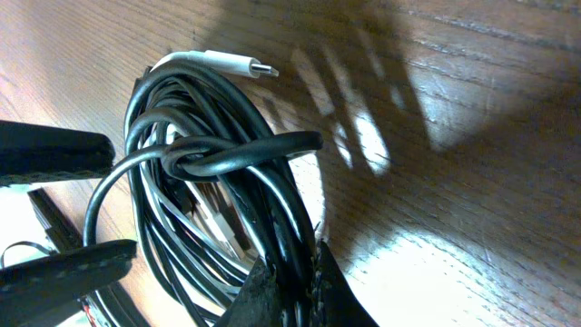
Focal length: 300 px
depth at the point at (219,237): 15.5 centimetres
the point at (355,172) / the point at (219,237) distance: 9.0 centimetres
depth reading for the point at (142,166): 12.5 centimetres
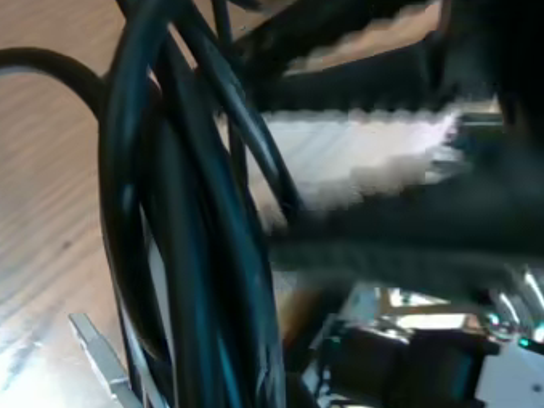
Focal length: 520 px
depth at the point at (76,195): 25.4 centimetres
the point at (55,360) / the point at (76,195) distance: 8.4 centimetres
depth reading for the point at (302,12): 11.4 centimetres
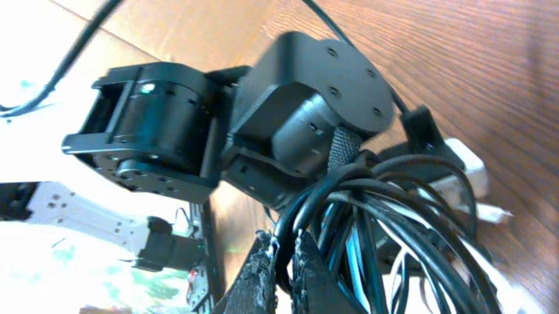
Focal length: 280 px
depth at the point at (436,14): 36.7 centimetres
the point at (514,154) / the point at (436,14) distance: 22.3 centimetres
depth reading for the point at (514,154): 24.1 centimetres
